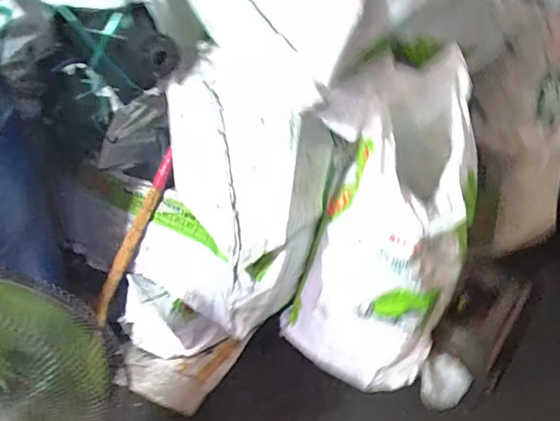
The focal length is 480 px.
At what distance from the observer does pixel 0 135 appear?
1117 mm

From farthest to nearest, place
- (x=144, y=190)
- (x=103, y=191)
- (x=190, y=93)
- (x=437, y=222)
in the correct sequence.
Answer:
1. (x=103, y=191)
2. (x=144, y=190)
3. (x=190, y=93)
4. (x=437, y=222)

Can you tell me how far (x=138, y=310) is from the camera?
1.418 meters

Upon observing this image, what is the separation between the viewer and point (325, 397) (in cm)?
151.4

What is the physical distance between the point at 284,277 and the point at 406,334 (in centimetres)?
35.7

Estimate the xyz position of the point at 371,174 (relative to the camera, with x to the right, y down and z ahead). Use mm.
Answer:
(220, -86, 1146)

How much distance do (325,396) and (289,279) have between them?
441 millimetres

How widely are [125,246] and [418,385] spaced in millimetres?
997

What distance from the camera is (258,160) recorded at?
1213mm

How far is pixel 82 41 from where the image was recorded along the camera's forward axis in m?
1.280

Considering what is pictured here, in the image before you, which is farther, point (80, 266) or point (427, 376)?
point (80, 266)

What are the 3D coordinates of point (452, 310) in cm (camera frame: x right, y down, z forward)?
(60.1, 34.8, 166.5)

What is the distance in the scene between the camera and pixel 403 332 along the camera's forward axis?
50.32 inches

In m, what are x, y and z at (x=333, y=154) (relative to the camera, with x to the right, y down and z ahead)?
(0.147, -0.153, 1.318)

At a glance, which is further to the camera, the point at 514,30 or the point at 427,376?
the point at 427,376

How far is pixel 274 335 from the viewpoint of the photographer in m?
1.646

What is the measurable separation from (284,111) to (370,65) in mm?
223

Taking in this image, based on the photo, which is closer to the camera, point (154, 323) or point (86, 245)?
point (154, 323)

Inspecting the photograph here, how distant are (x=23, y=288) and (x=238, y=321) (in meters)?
0.618

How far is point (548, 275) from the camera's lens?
194.0 centimetres

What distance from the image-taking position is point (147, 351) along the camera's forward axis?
1.591m

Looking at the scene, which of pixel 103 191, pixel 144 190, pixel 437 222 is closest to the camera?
pixel 437 222

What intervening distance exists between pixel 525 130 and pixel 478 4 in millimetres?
709
